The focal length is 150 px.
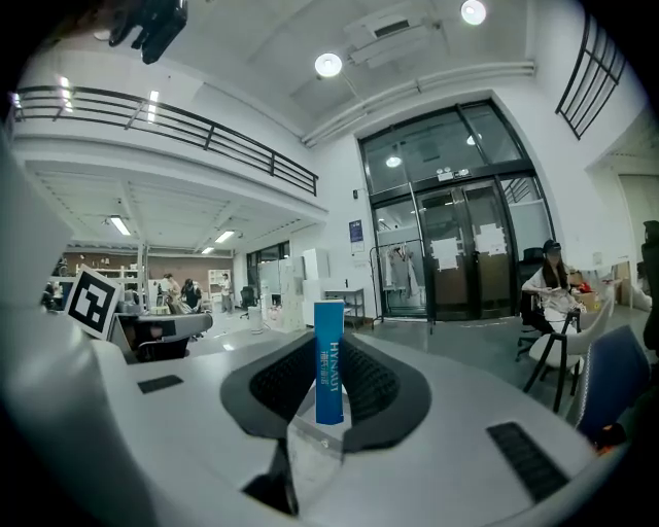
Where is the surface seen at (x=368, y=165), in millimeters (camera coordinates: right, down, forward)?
(869, -2186, 3228)

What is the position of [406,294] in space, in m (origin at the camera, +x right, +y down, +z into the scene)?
(1.160, 0.532, 2.227)

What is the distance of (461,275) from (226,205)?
4461 mm

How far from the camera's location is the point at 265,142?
2593 millimetres

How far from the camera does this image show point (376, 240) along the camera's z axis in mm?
3062

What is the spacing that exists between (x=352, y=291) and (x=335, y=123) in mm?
3776

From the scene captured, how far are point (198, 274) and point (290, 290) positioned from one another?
434.6 cm

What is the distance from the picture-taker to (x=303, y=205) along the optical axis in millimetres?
2908

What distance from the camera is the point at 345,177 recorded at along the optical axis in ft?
10.545

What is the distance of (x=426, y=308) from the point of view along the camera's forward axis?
2.498 metres

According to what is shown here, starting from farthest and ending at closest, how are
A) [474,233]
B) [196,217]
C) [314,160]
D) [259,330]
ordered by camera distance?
[314,160] > [196,217] > [474,233] > [259,330]

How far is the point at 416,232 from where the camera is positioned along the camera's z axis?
262.5cm

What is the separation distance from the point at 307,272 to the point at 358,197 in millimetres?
1907

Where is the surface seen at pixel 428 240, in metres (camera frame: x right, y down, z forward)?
(1.750, -0.352, 2.503)

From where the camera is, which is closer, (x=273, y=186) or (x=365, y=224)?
(x=273, y=186)

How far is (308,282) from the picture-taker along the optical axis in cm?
316.0

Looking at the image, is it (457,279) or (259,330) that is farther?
(457,279)

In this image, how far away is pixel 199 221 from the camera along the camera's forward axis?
3.045m

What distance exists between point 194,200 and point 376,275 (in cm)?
369.6

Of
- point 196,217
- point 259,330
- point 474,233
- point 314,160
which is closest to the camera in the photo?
point 259,330

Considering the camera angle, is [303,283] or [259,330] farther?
[303,283]

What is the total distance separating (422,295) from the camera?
8.414ft

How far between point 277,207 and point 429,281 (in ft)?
9.645
